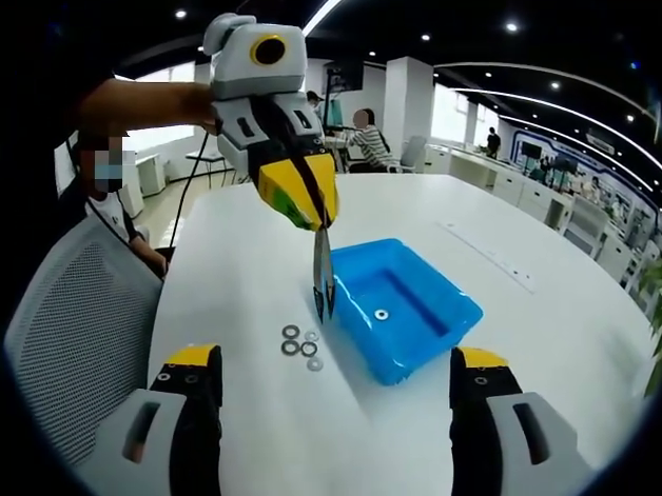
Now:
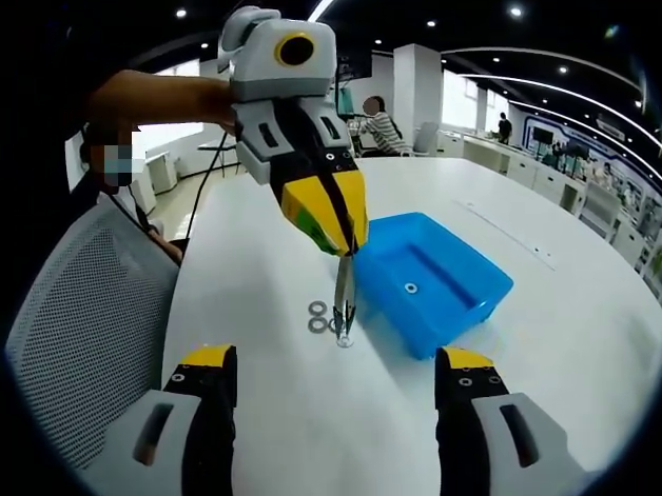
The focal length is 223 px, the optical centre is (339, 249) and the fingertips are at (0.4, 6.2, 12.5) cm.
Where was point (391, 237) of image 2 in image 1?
[366, 262]
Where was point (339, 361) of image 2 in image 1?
[310, 384]
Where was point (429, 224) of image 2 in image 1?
[403, 251]
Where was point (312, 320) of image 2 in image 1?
[285, 343]
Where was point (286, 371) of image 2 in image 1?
[260, 390]
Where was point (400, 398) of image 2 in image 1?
[366, 423]
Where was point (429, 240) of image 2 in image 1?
[403, 266]
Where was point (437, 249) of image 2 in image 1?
[411, 275]
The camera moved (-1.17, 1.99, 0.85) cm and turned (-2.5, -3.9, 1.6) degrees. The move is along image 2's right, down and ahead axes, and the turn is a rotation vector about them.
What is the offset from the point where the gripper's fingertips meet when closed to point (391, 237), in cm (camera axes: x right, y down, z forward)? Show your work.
Same point in image 1: (366, 262)
Lens distortion: too large to triangulate
Depth by eye ≈ 29.2 cm
Right of the camera ≈ 7.0 cm
Down from the camera ≈ -1.6 cm
From the fingertips = (right, down, depth) - fingertips = (7.0, -1.6, 29.2) - (0.4, 6.2, 12.5) = (6.6, -7.8, 16.7) cm
Is that point where the fingertips would close? no
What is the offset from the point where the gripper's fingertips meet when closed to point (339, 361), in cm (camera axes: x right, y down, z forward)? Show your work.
Same point in image 1: (310, 384)
Lens distortion: too large to triangulate
Depth by eye ≈ 17.4 cm
Right of the camera ≈ 0.1 cm
Down from the camera ≈ 9.6 cm
From the fingertips = (right, down, depth) - fingertips = (0.1, 9.6, 17.4) - (0.4, 6.2, 12.5) = (-0.3, 3.4, 4.9) cm
Is that point where the fingertips would close? no
